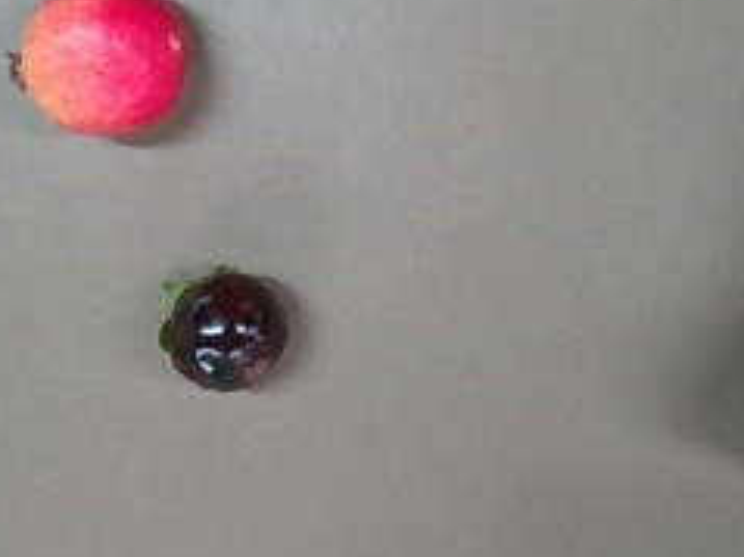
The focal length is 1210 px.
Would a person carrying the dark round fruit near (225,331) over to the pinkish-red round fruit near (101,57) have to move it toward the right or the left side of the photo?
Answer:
left
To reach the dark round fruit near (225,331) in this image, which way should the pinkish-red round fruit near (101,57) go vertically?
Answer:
down
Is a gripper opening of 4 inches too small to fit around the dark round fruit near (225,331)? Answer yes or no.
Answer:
No
